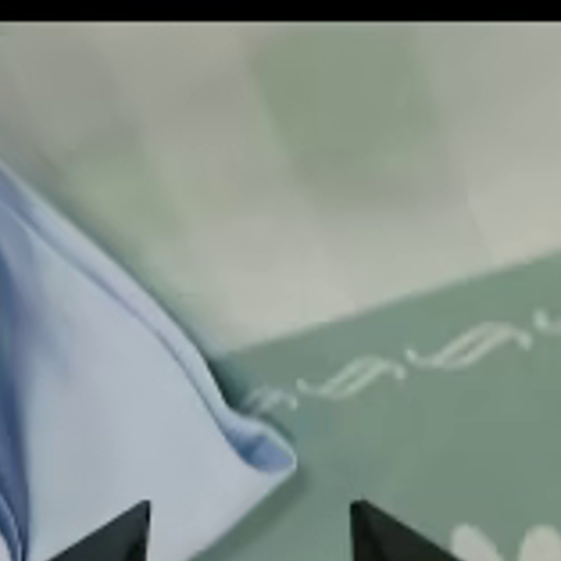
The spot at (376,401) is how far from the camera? about 9.6in
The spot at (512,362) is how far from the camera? about 8.8in
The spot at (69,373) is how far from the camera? about 11.5in
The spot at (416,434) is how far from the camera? about 9.5in
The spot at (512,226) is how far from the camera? about 8.4in
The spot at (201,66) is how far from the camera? about 9.3in
